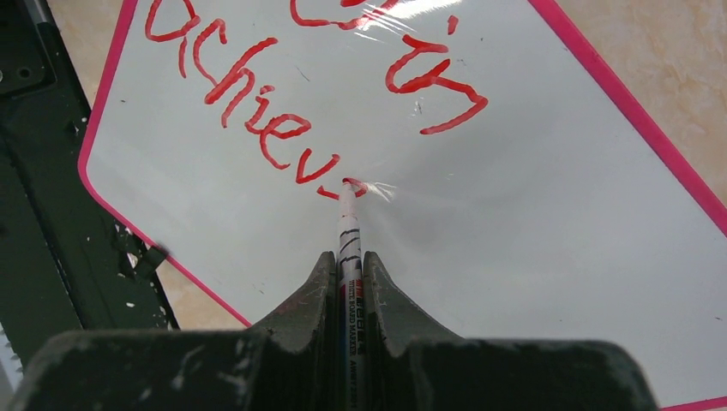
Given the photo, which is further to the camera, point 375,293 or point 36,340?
point 36,340

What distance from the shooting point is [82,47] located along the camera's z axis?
30.4 cm

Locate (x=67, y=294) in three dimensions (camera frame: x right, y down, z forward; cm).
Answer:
(-24.3, 7.1, 29.9)

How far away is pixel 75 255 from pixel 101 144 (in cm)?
12.8

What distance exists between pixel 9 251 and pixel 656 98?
602mm

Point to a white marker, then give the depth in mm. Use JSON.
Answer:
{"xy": [347, 227], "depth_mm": 151}

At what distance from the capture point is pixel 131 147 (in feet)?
0.74

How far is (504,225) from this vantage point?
0.17m

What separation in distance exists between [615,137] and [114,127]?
0.856 ft

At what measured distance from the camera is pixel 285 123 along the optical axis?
0.18 m

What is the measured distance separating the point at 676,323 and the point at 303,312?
0.18m

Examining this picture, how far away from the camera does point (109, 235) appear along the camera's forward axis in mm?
308

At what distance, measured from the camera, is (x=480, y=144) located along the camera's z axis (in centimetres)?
15.7

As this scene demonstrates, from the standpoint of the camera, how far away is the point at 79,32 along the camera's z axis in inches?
11.95

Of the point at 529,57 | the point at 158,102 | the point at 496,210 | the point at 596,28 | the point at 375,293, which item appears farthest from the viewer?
the point at 596,28

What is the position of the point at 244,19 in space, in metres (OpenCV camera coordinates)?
(-0.053, -0.083, 0.162)

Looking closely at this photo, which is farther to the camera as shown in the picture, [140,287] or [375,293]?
[140,287]

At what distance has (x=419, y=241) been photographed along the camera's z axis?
0.19 m
